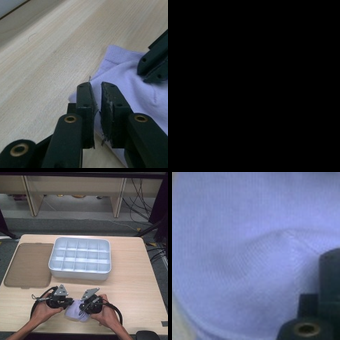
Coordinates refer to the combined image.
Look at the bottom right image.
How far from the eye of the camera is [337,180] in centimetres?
11.2

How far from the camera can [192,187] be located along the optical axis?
0.142 metres

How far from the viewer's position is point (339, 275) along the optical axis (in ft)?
0.260

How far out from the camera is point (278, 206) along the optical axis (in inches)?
4.51

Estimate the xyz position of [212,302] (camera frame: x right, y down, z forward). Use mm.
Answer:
(-13, 14, 107)

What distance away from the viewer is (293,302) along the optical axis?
0.319 feet

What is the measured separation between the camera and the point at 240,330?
101mm

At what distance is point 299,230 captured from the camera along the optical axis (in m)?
0.105

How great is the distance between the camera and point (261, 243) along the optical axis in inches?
4.19

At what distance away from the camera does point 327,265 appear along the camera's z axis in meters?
0.086

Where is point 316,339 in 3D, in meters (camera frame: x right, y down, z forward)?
(0.011, 0.015, 0.060)

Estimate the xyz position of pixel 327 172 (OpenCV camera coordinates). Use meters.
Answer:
(0.025, -0.029, 0.115)

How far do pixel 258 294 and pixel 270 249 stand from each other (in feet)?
0.048
